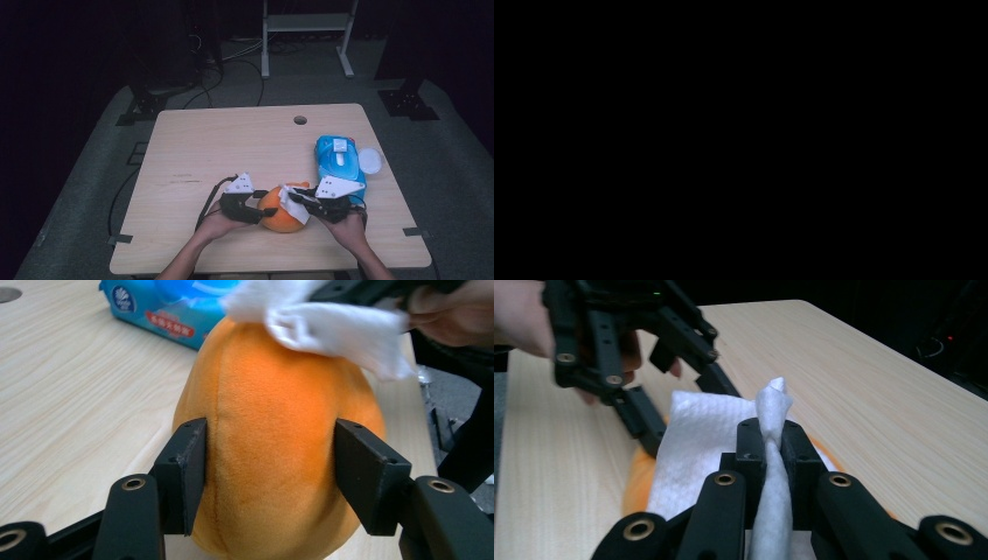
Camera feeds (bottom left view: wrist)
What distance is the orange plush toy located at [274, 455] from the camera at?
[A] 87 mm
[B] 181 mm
[A]
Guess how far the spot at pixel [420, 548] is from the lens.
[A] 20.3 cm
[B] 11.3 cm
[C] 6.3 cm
[C]
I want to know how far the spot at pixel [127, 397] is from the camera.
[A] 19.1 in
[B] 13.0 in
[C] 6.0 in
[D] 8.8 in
[D]
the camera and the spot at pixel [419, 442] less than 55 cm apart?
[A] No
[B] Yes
[B]
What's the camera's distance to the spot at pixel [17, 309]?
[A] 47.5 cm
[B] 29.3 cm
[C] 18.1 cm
[B]
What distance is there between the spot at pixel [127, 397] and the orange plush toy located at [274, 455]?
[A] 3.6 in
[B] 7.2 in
[B]
